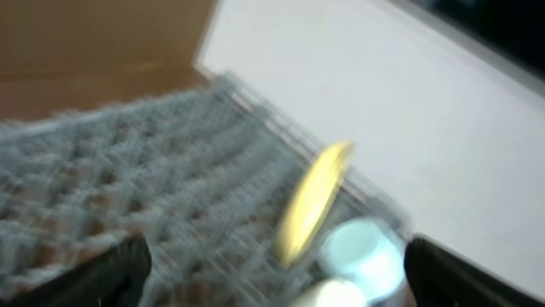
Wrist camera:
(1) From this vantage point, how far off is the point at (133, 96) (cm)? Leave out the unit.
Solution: 54
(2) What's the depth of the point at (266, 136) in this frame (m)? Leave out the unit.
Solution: 0.57
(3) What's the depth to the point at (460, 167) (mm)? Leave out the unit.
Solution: 548
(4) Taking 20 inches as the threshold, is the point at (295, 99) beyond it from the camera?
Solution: yes
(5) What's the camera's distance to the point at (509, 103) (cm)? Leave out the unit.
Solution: 48
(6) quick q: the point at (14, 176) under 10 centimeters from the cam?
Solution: no
